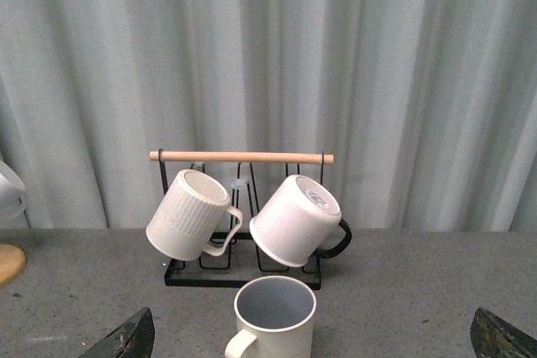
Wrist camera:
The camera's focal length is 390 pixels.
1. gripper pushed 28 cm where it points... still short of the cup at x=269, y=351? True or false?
false
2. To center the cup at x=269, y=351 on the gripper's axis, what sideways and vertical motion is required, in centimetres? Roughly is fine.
left 1 cm, down 22 cm
